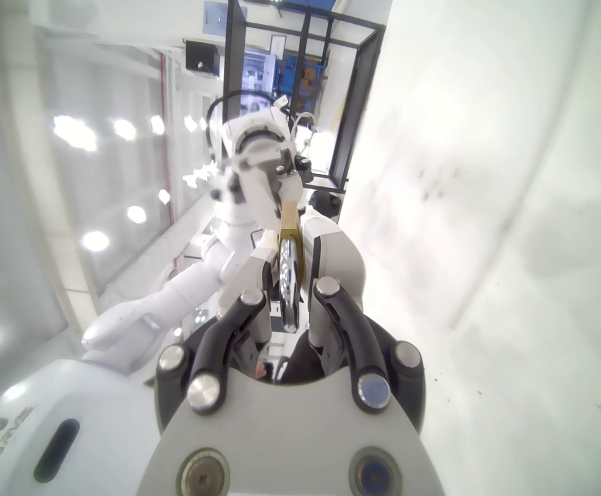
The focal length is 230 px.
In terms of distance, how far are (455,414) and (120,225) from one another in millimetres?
5194

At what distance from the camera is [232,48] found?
46.89 inches

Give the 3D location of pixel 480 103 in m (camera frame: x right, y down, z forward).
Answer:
(0.178, -0.129, 0.204)

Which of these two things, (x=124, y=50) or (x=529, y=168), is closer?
(x=529, y=168)

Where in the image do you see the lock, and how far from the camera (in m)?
(287, 226), 0.113 m

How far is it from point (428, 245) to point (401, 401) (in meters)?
0.238

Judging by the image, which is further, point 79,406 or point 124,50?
point 124,50

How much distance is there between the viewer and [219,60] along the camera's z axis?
392.9 centimetres

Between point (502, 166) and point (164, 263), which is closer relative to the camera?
point (502, 166)

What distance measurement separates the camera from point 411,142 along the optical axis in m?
0.315

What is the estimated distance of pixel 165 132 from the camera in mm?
4767

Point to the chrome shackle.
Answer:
(287, 295)

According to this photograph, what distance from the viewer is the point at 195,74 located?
171.34 inches

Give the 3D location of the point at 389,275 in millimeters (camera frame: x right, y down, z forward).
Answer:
(139, 57, 332)

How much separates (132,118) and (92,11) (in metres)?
1.586

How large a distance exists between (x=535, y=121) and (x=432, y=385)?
0.836ft

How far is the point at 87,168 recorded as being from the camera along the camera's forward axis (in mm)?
3324

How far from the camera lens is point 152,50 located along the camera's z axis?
3.935 m

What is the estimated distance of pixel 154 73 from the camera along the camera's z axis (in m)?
4.193
